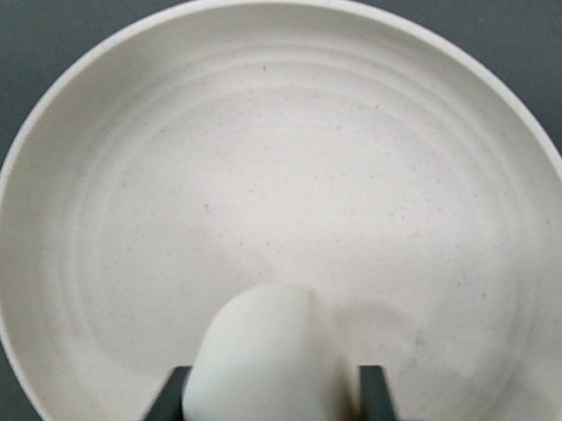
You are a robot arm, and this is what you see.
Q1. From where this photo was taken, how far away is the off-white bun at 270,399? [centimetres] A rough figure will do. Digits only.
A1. 14

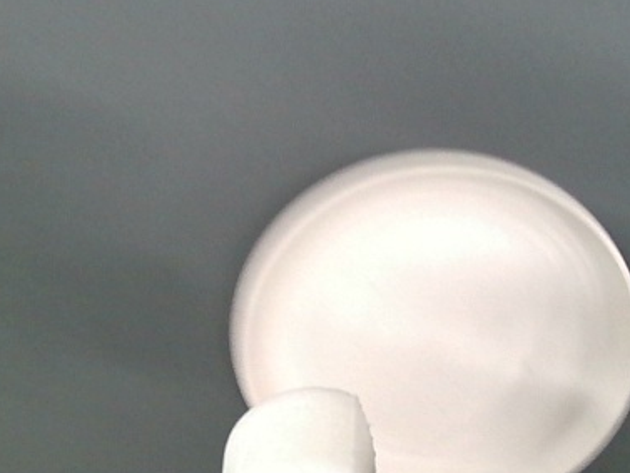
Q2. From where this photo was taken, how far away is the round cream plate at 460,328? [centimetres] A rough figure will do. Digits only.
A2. 33

